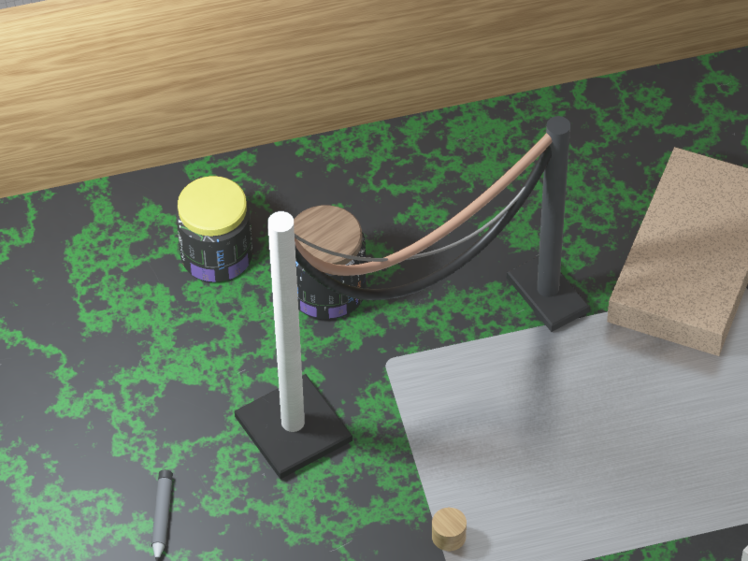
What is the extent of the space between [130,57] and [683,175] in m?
0.65

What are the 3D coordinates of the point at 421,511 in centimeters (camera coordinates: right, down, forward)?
(5.1, 25.1, 308.6)

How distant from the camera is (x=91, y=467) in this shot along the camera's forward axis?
3125 mm

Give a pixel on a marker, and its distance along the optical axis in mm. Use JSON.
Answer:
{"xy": [162, 512], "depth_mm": 3071}

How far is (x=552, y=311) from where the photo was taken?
10.582 ft

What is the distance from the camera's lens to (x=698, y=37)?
344.4 cm

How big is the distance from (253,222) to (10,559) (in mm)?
519

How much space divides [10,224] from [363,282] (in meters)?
0.43

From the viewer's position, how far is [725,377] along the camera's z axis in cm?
318.7

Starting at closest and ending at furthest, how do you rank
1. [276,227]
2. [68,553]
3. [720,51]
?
[276,227]
[68,553]
[720,51]

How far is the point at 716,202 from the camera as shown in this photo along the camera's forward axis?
3.28m

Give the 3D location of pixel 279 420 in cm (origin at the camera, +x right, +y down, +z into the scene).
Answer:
(-10.5, 15.4, 314.1)

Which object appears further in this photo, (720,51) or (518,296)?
(720,51)

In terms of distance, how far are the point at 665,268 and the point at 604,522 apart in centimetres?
32.3

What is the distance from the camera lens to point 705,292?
3.21 m

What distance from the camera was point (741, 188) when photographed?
3.29 m

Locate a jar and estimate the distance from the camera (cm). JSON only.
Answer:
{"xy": [333, 237], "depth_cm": 317.5}

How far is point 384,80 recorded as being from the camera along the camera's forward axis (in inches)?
132.24

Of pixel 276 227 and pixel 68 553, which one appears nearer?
pixel 276 227
